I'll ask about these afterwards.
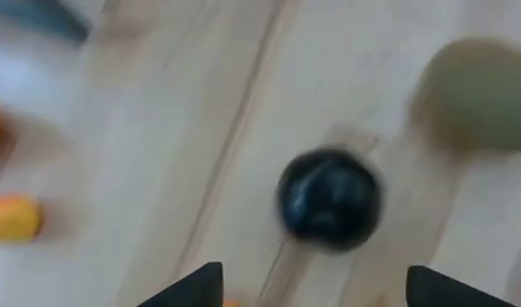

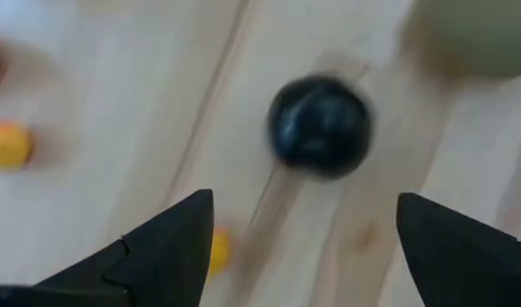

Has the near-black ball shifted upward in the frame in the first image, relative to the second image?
no
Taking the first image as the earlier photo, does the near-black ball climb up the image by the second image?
yes
